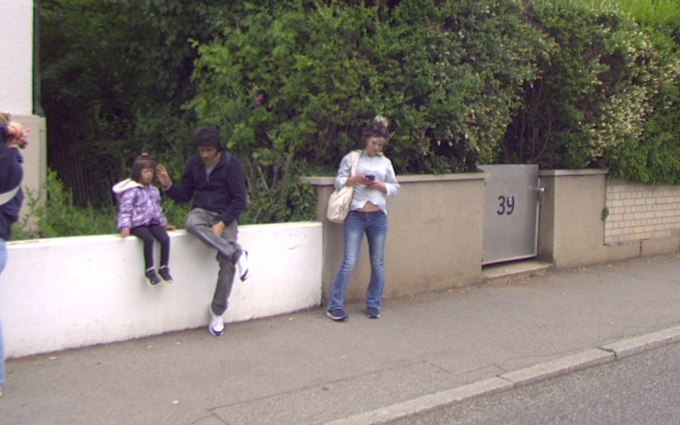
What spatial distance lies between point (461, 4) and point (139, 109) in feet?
12.7

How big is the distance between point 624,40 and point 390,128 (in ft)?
11.9

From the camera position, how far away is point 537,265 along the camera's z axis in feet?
26.6

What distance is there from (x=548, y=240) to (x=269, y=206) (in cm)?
350

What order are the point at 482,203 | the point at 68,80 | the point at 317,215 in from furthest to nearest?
the point at 68,80, the point at 482,203, the point at 317,215

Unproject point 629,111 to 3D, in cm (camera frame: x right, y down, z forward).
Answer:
(331, -111, 851)

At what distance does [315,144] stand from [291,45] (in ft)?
3.10

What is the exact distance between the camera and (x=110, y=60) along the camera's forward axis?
34.2ft

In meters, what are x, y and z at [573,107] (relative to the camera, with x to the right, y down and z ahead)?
(2.51, -1.09, 7.99)

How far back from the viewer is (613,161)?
884cm

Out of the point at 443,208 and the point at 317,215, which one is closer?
the point at 317,215

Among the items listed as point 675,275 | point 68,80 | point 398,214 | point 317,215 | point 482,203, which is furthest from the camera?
point 68,80

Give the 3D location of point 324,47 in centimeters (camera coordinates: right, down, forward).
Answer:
(-13, -132, 613)

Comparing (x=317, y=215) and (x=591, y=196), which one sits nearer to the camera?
(x=317, y=215)

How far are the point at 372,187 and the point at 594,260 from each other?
153 inches

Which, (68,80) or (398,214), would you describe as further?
(68,80)

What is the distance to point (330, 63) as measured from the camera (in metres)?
6.25

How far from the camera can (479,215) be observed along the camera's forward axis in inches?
294

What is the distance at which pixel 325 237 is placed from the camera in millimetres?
6308

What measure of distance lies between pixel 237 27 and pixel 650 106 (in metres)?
5.25

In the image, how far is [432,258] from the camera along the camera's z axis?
7.10 m

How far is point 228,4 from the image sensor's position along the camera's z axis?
23.3 ft

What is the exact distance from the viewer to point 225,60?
22.0ft
